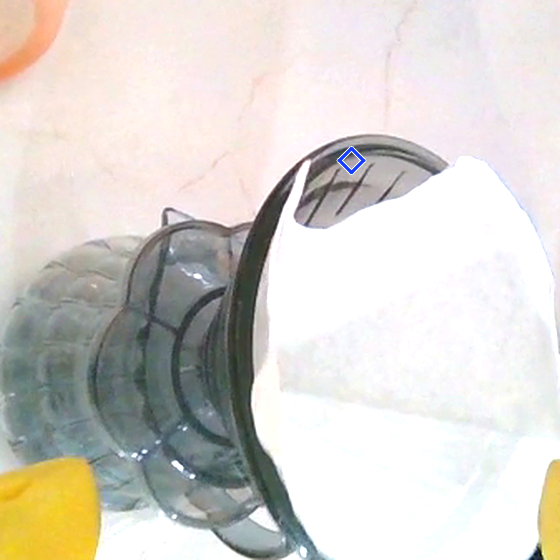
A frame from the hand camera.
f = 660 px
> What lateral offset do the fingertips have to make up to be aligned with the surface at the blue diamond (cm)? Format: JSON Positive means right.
{"right_cm": 0.8}
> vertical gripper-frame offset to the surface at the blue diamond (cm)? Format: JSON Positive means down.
{"down_cm": -2.3}
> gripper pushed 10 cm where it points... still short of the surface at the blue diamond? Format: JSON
{"value": false}
